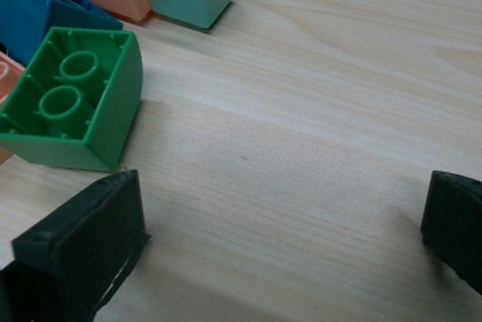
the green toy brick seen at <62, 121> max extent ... 5 cm
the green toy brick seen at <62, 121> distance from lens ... 9 cm
